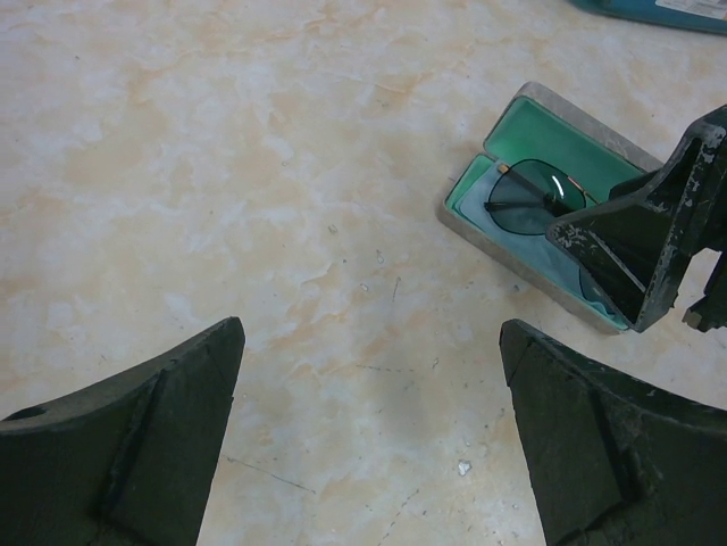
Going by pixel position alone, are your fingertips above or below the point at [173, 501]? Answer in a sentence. In the picture, the fingertips are above the point at [173, 501].
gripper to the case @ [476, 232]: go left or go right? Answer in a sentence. Relative to my fingers, the case @ [476, 232] is on my right.
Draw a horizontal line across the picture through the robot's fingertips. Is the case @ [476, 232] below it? No.
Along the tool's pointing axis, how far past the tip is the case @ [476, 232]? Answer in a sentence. The along-axis distance from the fingertips to the case @ [476, 232] works out to 14 centimetres.
